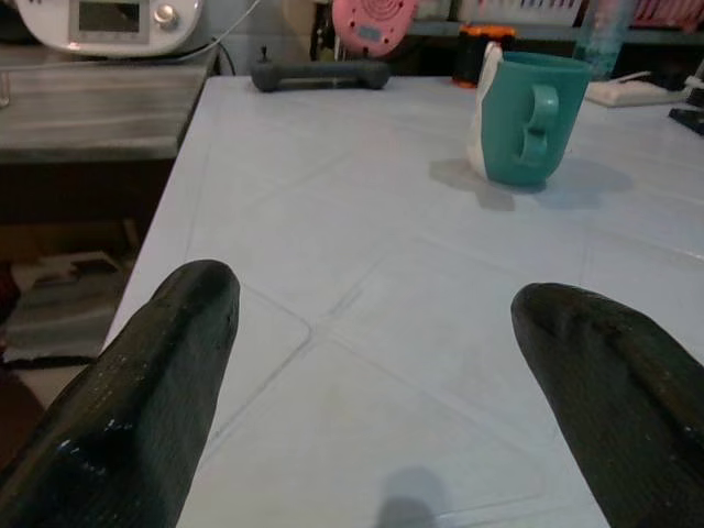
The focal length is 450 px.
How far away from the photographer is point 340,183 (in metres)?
0.354

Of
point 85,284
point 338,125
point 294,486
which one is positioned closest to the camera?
point 294,486

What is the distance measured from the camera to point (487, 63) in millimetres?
328

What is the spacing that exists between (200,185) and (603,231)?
294 mm

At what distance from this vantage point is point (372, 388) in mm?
181

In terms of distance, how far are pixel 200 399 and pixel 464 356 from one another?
0.475 feet

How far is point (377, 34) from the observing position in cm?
66.9

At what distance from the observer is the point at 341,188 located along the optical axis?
0.346m

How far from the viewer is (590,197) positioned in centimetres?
35.6

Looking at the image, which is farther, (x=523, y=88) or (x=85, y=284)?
(x=85, y=284)

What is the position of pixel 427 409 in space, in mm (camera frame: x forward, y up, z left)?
(174, -57, -27)

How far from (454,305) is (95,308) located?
2.883 feet

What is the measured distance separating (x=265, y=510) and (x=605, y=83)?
0.766 meters

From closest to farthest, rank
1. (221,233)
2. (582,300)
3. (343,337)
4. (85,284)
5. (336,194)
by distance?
(582,300), (343,337), (221,233), (336,194), (85,284)

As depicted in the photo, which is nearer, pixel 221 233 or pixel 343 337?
pixel 343 337

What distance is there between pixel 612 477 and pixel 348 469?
98mm

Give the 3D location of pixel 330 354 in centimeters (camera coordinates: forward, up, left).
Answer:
(19.6, -4.0, 1.2)

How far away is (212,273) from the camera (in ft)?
0.298

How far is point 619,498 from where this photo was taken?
2.73 inches

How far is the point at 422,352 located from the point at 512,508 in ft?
0.236

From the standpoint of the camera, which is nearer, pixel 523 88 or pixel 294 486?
pixel 294 486

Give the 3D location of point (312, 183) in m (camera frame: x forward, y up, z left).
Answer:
(0.352, 0.063, 0.035)

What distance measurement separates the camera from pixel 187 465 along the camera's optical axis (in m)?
0.074
